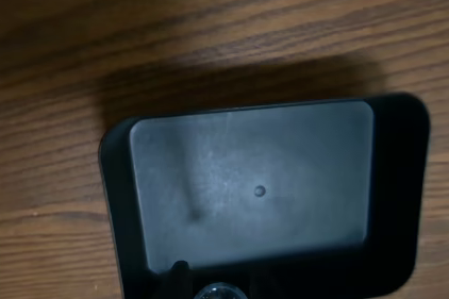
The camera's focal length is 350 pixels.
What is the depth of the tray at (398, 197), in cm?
20.6
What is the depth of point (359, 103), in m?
0.230
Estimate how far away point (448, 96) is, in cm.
24.0
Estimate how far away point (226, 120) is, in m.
0.219
